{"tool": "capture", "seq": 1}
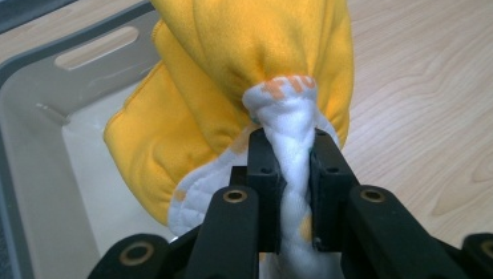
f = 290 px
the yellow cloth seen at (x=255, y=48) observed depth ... 0.08 m
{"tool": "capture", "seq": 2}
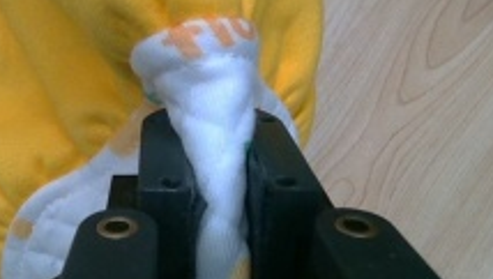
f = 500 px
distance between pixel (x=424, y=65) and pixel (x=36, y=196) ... 0.22 m
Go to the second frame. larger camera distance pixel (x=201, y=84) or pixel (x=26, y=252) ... pixel (x=26, y=252)
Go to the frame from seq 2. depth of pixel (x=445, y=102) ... 0.28 m
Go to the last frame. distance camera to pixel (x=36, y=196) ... 0.13 m
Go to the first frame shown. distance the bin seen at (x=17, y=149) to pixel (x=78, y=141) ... 0.07 m
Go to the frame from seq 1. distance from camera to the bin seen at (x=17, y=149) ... 0.25 m
